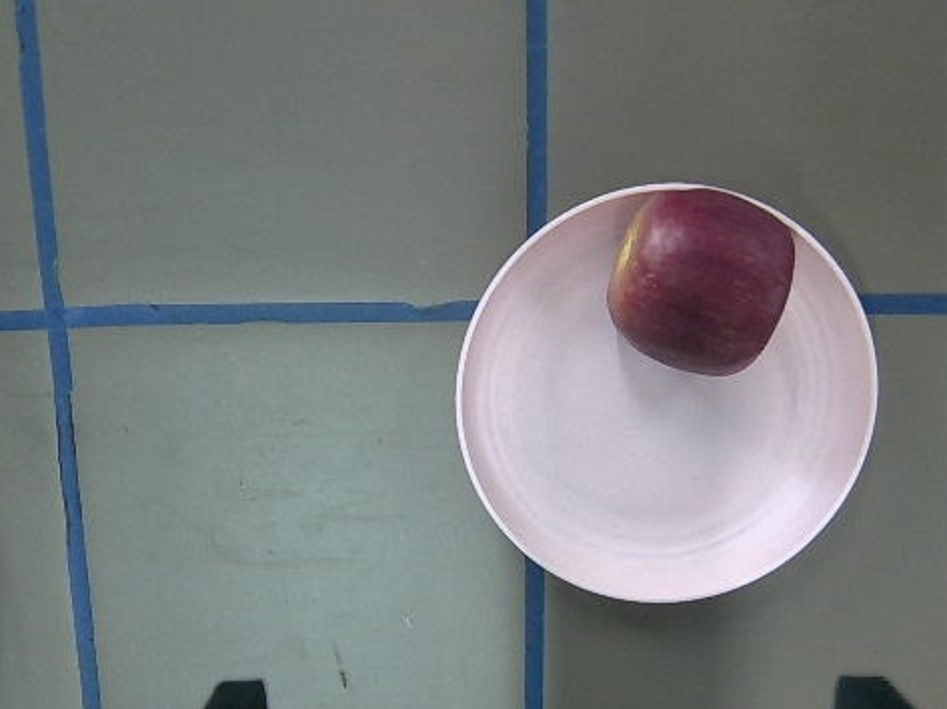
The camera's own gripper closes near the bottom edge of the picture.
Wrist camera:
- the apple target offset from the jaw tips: Right: 72 mm / up: 72 mm / forward: 240 mm.
